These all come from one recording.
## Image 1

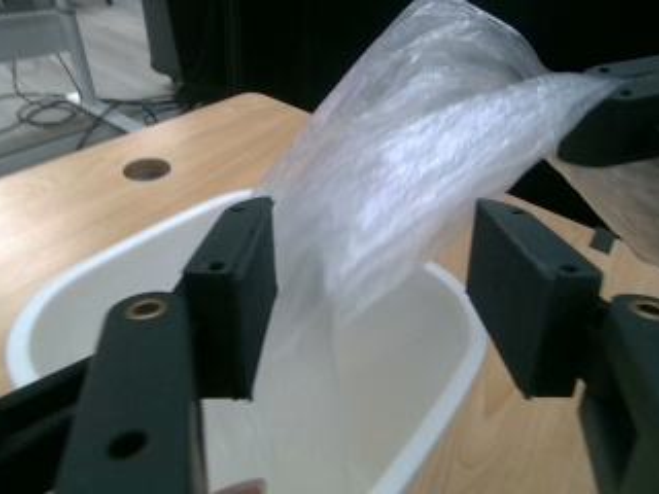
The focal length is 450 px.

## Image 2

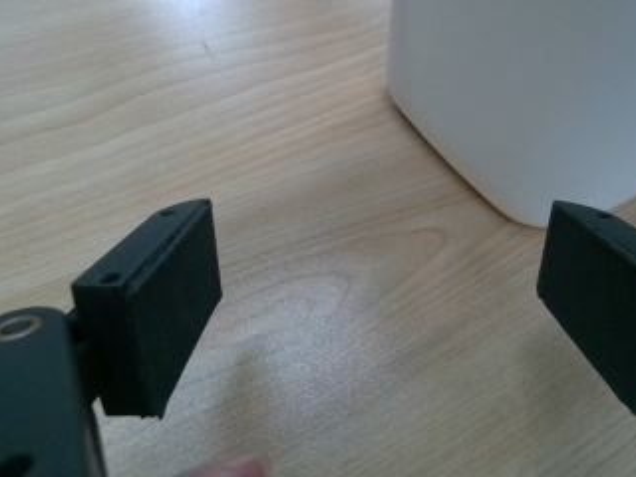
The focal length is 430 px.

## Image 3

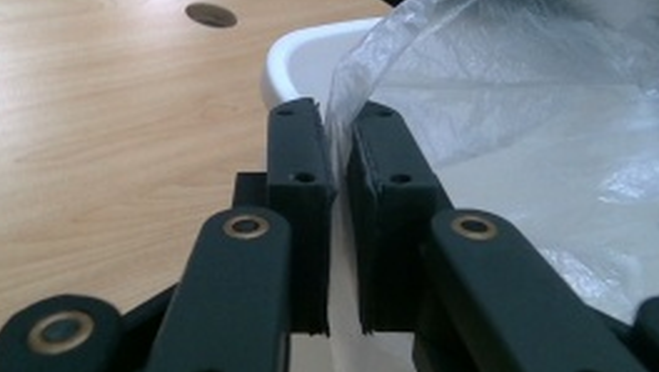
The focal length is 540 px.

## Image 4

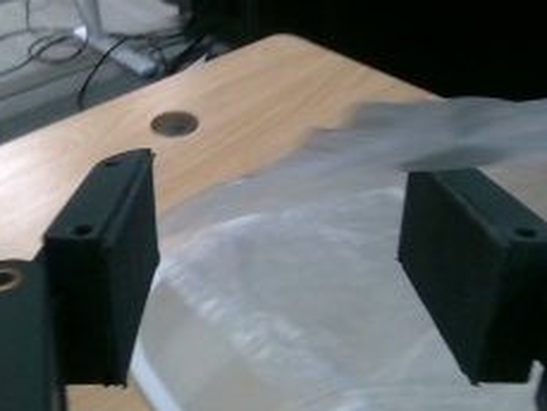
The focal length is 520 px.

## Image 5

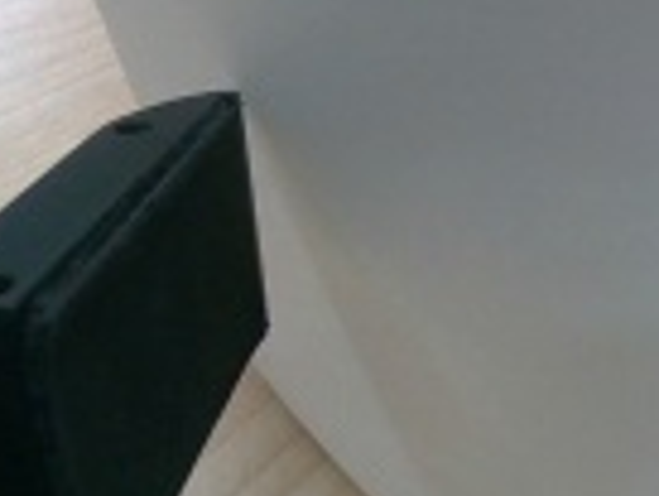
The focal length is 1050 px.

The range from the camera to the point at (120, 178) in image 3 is 307 millimetres.
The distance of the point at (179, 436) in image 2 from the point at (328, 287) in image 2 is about 56 millimetres.
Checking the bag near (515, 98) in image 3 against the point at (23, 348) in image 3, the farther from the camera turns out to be the bag near (515, 98) in image 3.
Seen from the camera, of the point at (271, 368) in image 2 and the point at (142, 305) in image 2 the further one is the point at (271, 368) in image 2.
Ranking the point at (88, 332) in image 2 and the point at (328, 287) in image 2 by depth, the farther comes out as the point at (328, 287) in image 2.
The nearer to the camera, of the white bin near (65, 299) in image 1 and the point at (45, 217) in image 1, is the white bin near (65, 299) in image 1.
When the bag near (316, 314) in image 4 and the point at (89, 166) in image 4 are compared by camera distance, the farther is the point at (89, 166) in image 4.
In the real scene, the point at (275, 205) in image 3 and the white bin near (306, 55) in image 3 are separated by 79 millimetres, point to point.
